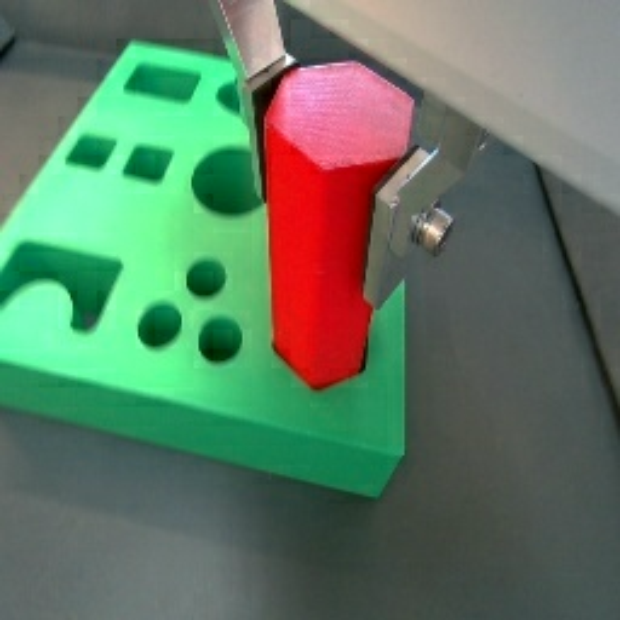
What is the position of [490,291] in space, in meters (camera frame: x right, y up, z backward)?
(0.142, 0.010, -0.284)

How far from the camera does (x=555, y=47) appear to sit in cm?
6.0

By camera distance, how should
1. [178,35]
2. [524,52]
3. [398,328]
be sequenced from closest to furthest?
[524,52] → [398,328] → [178,35]

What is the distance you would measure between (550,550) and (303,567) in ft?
0.440

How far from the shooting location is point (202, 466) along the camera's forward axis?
208mm

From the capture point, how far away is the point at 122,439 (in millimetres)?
210

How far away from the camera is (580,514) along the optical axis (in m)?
0.212

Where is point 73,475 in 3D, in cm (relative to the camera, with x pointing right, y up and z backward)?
(-12.2, -6.7, -20.0)

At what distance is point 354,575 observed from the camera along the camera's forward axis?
18.9 cm

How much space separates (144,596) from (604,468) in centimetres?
26.4

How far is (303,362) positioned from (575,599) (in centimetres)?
16.9

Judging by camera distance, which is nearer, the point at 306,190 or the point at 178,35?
the point at 306,190

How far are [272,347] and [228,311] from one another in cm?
2.8

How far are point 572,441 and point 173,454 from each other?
0.241 m

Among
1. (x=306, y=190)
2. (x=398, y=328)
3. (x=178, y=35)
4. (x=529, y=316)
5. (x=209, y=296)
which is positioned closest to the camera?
(x=306, y=190)

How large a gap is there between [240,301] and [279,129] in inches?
3.64

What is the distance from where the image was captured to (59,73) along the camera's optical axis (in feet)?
1.218

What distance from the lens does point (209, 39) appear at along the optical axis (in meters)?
0.379

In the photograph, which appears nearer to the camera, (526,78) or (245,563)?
(526,78)

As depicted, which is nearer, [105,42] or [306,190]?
[306,190]

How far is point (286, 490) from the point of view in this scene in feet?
0.674

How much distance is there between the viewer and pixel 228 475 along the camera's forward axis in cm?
20.7

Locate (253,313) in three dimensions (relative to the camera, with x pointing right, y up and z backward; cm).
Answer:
(-2.6, -0.2, -19.8)
